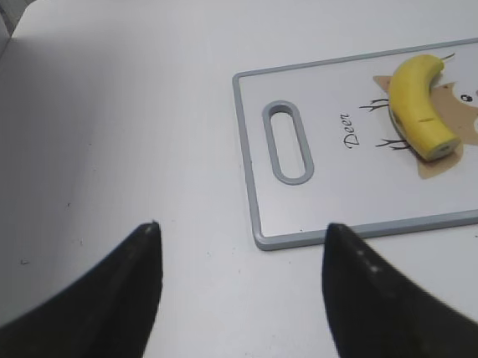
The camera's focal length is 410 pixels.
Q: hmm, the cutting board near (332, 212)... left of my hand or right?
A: right
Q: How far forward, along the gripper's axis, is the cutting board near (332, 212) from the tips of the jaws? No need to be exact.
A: about 22 centimetres
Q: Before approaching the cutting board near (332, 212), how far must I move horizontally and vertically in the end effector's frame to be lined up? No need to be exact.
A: right by 8 centimetres, then down by 11 centimetres
